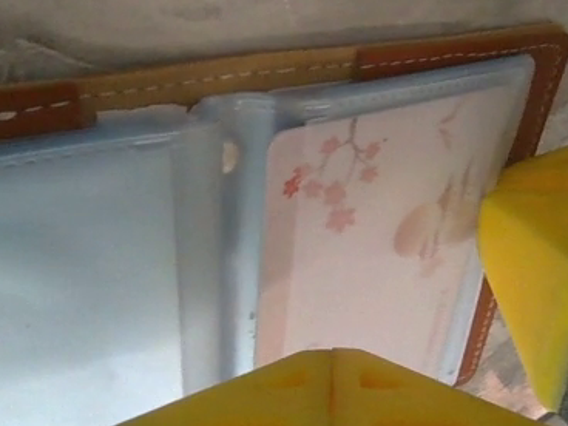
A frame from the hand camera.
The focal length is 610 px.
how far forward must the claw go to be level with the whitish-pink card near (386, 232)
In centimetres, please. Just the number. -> 3.1
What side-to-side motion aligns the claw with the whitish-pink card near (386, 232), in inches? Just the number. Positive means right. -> +0.4
